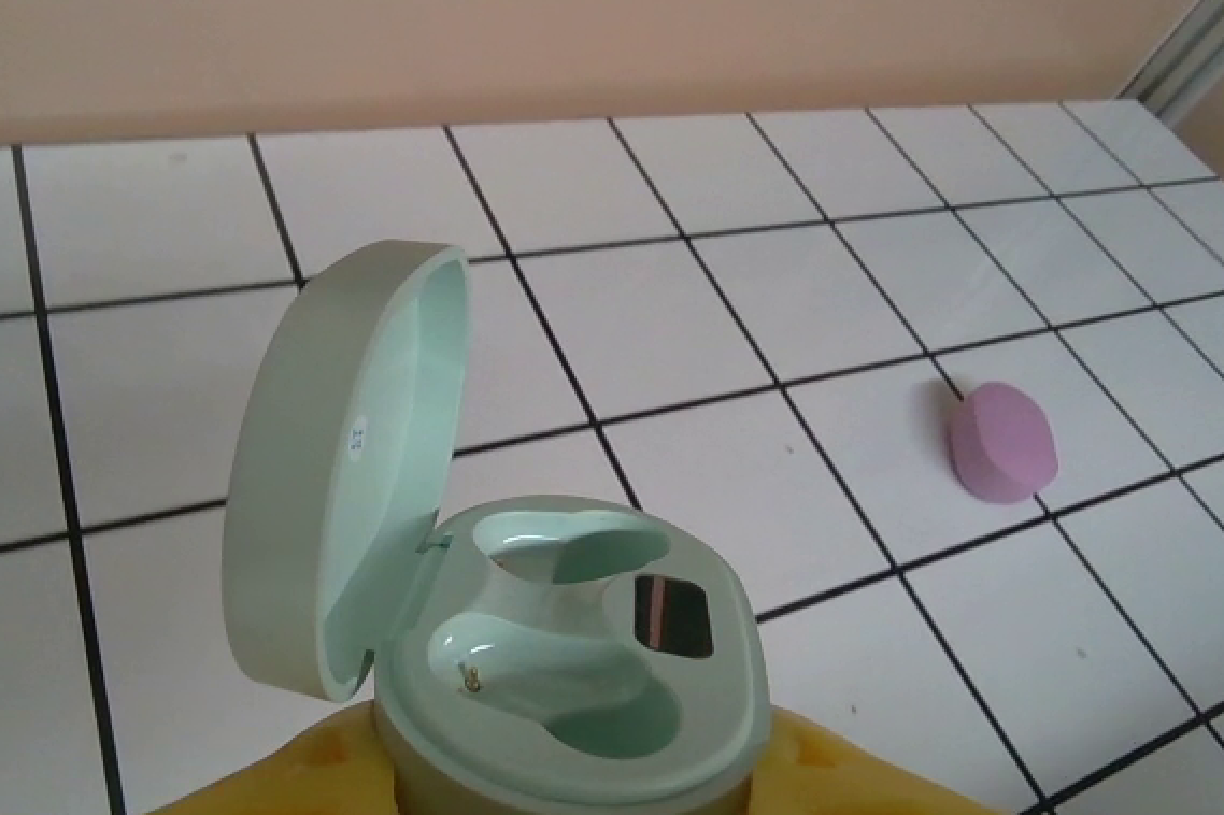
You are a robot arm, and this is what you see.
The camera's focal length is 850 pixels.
The pale purple case located at (997, 429) lies at roughly 0.387 m from the camera.
The mint green charging case located at (558, 646) is at a depth of 0.087 m.
In camera coordinates, the lid located at (351, 413) has a depth of 0.077 m.
The span of the pale purple case located at (997, 429) from edge to edge is 0.048 m.
